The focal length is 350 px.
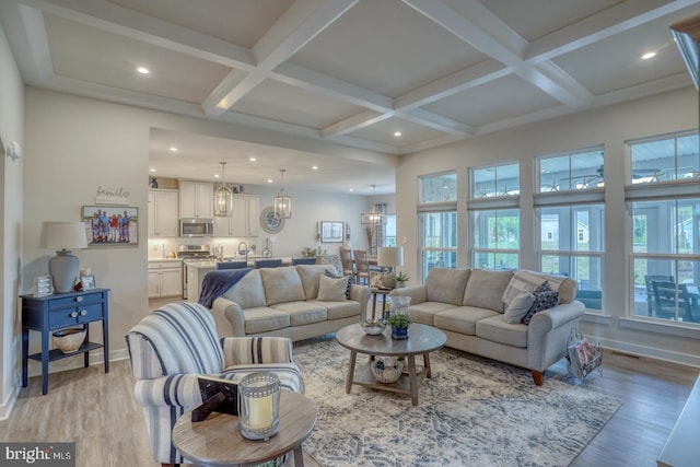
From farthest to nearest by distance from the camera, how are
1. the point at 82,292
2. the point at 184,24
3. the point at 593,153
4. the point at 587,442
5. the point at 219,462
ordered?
1. the point at 593,153
2. the point at 82,292
3. the point at 184,24
4. the point at 587,442
5. the point at 219,462

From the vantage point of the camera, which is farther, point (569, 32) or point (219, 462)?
point (569, 32)

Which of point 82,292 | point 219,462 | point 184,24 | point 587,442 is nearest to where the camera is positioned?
point 219,462

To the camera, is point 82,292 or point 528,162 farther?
point 528,162

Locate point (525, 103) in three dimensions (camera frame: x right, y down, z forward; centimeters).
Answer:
(219, -162, 432)

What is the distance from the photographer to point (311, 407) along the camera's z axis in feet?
5.22

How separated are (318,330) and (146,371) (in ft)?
8.50

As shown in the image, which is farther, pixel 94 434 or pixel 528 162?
pixel 528 162

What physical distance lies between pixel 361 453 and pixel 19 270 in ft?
11.3

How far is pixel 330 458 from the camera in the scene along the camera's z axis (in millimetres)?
2109

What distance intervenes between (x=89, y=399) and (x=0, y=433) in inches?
22.6

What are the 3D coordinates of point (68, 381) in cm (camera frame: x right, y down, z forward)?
(-267, 140, 329)

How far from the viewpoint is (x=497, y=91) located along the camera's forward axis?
396 centimetres

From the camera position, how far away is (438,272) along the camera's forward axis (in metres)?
4.75

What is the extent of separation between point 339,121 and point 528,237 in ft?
10.4

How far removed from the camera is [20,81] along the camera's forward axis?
10.5 ft

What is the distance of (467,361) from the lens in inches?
147

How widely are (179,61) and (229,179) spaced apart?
5269mm

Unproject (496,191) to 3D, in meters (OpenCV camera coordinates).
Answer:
(2.26, -0.64, 5.37)

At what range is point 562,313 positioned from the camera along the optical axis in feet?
10.7

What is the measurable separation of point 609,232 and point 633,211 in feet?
1.09

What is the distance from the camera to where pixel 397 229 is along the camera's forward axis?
6.79 metres

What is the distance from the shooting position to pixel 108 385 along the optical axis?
10.5ft
